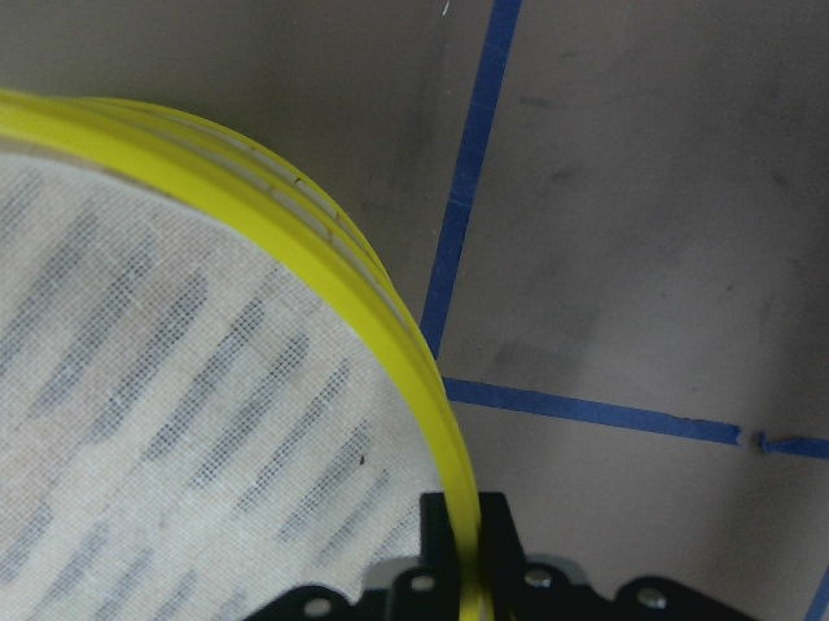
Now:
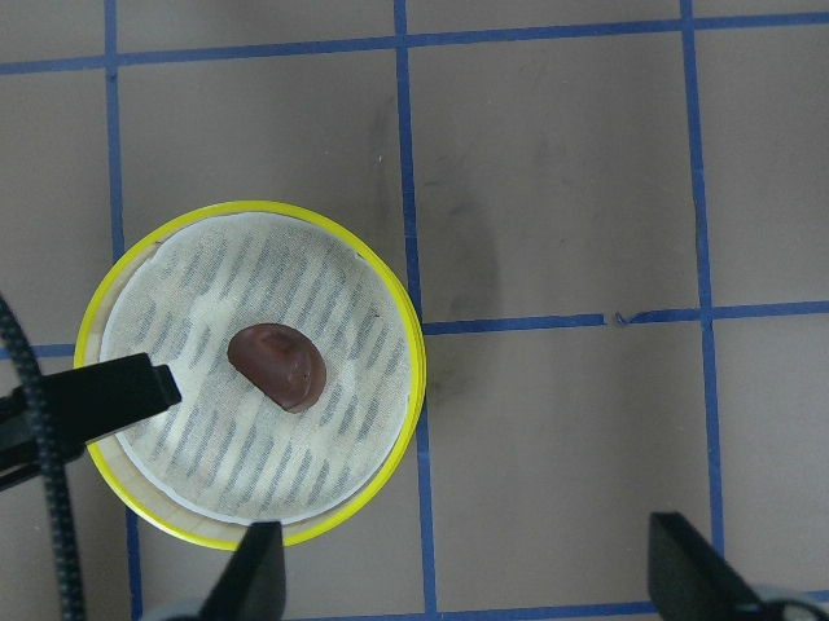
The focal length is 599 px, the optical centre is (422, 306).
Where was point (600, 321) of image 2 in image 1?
[731, 437]
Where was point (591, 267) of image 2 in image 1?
[754, 346]
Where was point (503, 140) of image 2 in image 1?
[702, 57]
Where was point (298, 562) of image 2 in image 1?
out of view
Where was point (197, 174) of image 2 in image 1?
out of view
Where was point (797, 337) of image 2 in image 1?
out of view
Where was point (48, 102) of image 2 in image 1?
out of view
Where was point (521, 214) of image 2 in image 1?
[679, 218]
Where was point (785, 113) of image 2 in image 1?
out of view
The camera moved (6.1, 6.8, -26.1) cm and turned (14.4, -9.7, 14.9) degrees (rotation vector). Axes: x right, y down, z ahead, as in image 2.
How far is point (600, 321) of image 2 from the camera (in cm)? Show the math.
In image 1: (731, 437)
Lens distortion: small
Without the rotation = (731, 437) rotated by (-14.4, 9.7, -14.9) degrees = (957, 513)
Disparity in x = 957 - 600 = 357 px
Pixels from centre = 957 - 422 = 535 px
Depth = (focal length * move right - pixels from centre * move ahead) / disparity = (599 * 6.1 - 535 * (-26.1)) / 357 = (3653.9 - (-13963.5)) / 357 = 17617.4 / 357 = 49.3 cm
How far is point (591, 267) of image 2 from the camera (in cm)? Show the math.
In image 1: (754, 346)
Lens distortion: small
Without the rotation = (754, 346) rotated by (-14.4, 9.7, -14.9) degrees = (936, 399)
Disparity in x = 936 - 591 = 345 px
Pixels from centre = 936 - 422 = 514 px
Depth = (focal length * move right - pixels from centre * move ahead) / disparity = (599 * 6.1 - 514 * (-26.1)) / 345 = (3653.9 - (-13415.4)) / 345 = 17069.3 / 345 = 49.5 cm
